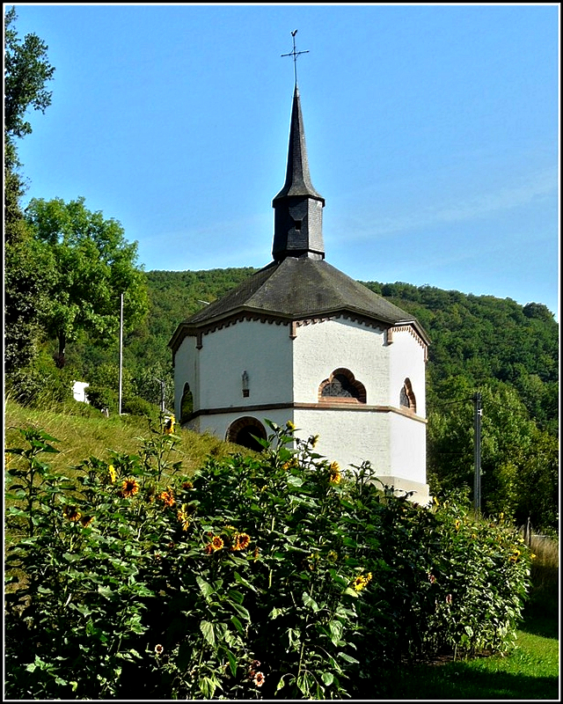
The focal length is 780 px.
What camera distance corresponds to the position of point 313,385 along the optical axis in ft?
89.5

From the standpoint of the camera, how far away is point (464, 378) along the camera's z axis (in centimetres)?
6756

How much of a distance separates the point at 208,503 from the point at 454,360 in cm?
6560

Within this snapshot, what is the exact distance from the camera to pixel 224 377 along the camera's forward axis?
2875cm

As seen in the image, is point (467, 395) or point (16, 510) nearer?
point (16, 510)

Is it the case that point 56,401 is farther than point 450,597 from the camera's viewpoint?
Yes

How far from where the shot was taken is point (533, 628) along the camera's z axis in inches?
502

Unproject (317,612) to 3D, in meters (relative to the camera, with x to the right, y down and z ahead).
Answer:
(0.22, 1.57, 4.71)

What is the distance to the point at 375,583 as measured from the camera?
5.70m

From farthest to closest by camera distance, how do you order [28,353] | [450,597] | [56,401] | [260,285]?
[260,285] → [28,353] → [56,401] → [450,597]

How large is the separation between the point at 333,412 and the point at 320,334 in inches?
109

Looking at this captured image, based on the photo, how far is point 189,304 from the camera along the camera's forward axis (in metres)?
71.6

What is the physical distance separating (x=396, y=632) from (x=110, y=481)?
2960 millimetres

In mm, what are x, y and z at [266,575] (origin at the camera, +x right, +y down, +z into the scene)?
(-90, 1384, 4848)

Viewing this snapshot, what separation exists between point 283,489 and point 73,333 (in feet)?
127

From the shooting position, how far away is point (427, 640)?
7125mm

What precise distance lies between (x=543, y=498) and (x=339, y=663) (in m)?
50.8

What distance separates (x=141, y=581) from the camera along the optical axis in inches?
188

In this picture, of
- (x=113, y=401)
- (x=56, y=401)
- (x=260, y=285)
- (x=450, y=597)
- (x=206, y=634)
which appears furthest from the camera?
(x=113, y=401)

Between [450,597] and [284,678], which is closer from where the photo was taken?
[284,678]

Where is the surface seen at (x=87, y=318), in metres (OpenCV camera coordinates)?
(-10.47, -1.83, 42.16)

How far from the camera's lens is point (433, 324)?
69.0 meters

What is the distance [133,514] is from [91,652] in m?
0.90
